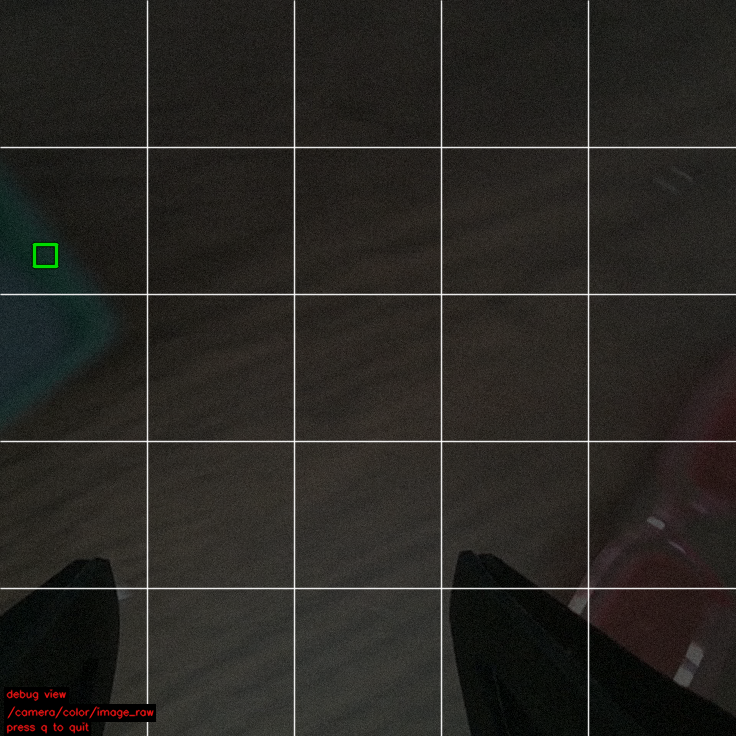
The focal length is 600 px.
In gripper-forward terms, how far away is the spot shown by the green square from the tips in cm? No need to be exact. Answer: 9
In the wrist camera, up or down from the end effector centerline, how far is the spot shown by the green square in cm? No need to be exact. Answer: 3 up
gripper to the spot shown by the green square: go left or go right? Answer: left
